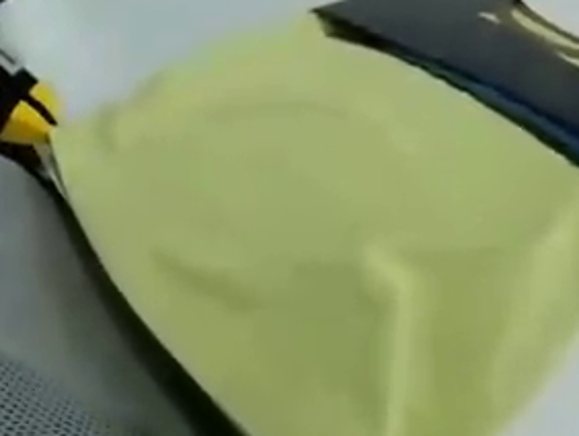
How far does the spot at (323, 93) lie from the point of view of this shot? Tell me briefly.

Roughly 290 mm.

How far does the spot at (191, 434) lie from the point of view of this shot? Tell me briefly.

Roughly 160 mm.

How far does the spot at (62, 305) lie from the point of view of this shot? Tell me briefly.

Roughly 218 mm.

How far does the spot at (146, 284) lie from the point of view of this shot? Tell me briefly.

Roughly 207 mm.

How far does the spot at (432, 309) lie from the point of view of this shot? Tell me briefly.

Roughly 166 mm.

